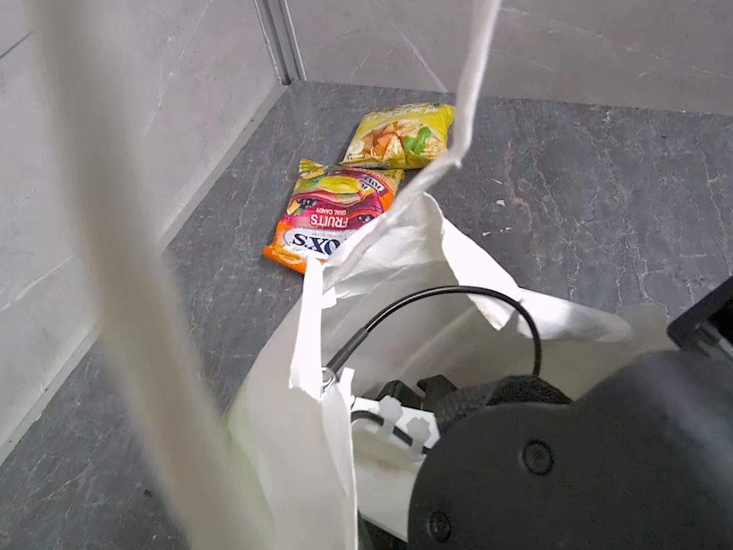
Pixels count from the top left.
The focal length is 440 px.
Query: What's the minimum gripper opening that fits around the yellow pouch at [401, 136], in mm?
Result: about 110 millimetres
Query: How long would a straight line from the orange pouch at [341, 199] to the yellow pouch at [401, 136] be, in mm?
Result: about 101 millimetres
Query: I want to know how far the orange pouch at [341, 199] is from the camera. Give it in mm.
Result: about 494 millimetres
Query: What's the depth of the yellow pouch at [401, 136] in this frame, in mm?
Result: about 508 millimetres
